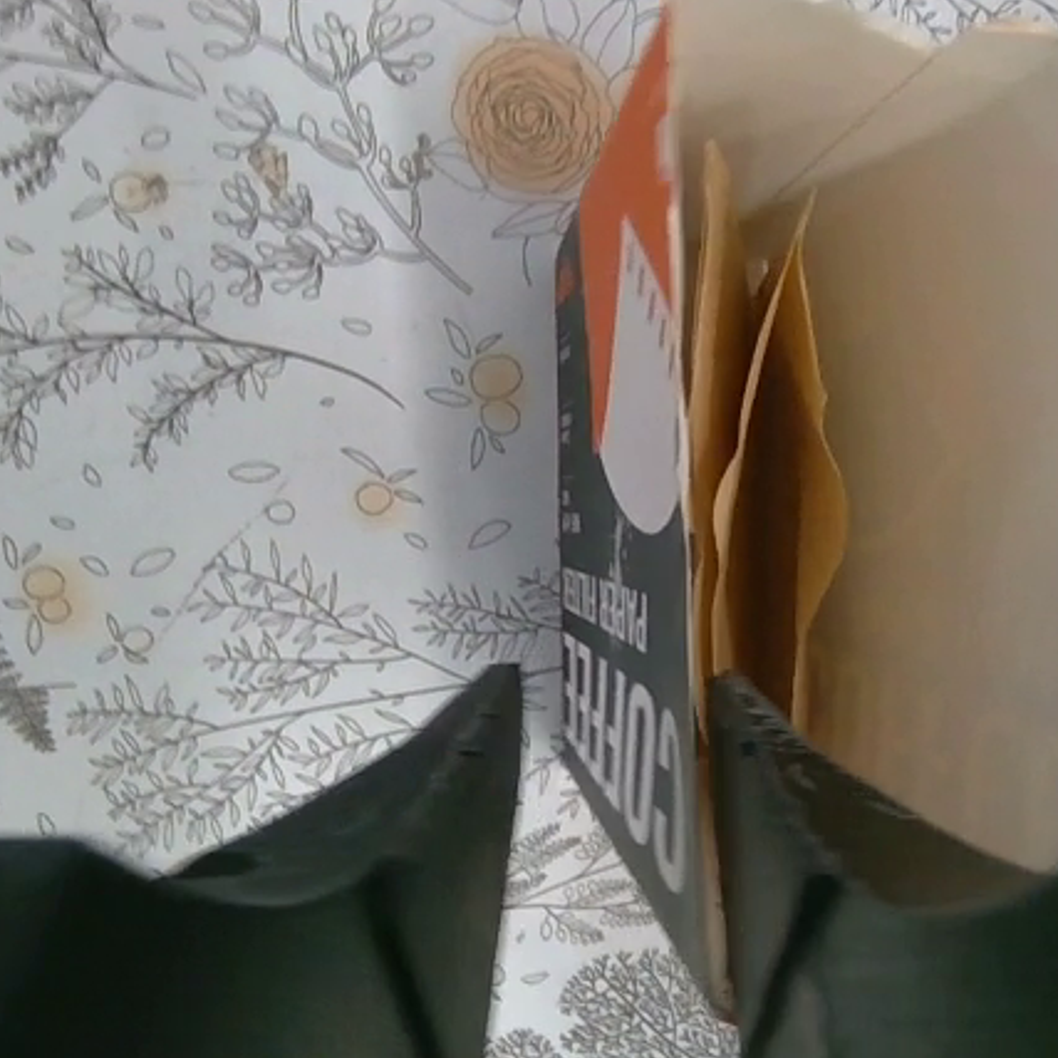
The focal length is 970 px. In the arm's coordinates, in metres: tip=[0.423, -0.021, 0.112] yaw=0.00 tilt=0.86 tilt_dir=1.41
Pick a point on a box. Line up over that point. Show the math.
Box: pixel (974, 286)
Spot straight below the gripper: (564, 654)
Offset right in the image ≈ 0.051 m
Offset up in the image ≈ 0.062 m
Image right, in the arm's axes = (cos(yaw), sin(yaw)) = (cos(0.00), sin(0.00)) = (1.000, 0.000)
Image up, in the arm's axes = (-sin(yaw), cos(yaw)) = (0.000, 1.000)
Move = offset right * image right + offset up * image up = 0.051 * (1.000, 0.000) + 0.062 * (0.000, 1.000) = (0.051, 0.062) m
Goal = tip + move = (0.423, -0.021) + (0.051, 0.062) = (0.474, 0.041) m
Length of the move = sqrt(0.051^2 + 0.062^2) = 0.080 m
Already lined up (within 0.02 m)? 0.080 >= 0.02, so no
